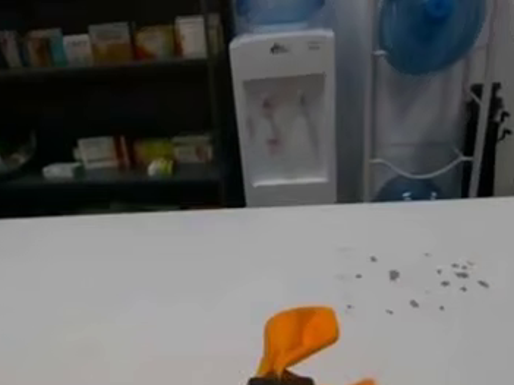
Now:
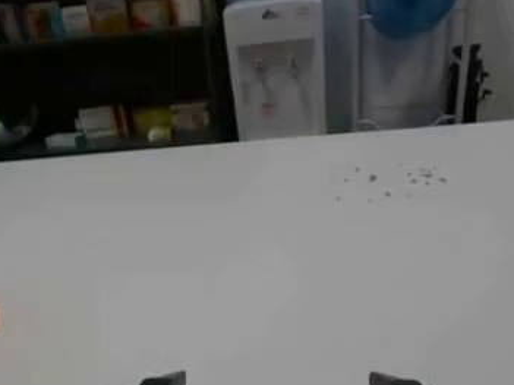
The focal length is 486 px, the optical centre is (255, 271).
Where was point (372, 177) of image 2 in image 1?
[393, 274]
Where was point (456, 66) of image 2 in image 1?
[475, 105]
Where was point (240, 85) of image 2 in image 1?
[246, 121]
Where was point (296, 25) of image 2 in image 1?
[306, 60]
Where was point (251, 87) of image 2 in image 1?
[257, 123]
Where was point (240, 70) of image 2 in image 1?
[246, 106]
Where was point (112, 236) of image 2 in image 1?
[61, 349]
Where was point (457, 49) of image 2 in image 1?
[477, 87]
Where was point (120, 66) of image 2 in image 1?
[123, 96]
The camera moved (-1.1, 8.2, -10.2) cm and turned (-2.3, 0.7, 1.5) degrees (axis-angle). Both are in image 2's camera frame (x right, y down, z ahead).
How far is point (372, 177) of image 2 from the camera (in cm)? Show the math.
Match in image 1: (393, 274)
Lens distortion: small
Without the rotation = (393, 274) rotated by (2.3, -0.7, -1.5) degrees = (386, 251)
Disparity in y = 251 - 177 = 74 px
Pixels from centre = 251 - 271 = -20 px
Depth = (focal length × move down - pixels from centre × move ahead) / disparity = (486 × 8.2 - (-20) × (-10.2)) / 74 = (3985.2 - 204) / 74 = 3781.2 / 74 = 51.1 cm
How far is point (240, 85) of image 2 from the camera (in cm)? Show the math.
Match in image 1: (246, 121)
Lens distortion: small
Without the rotation = (246, 121) rotated by (2.3, -0.7, -1.5) degrees = (236, 100)
Disparity in y = 100 - 85 = 15 px
Pixels from centre = 100 - 271 = -171 px
Depth = (focal length × move down - pixels from centre × move ahead) / disparity = (486 × 8.2 - (-171) × (-10.2)) / 15 = (3985.2 - 1744.2) / 15 = 2241 / 15 = 149.4 cm
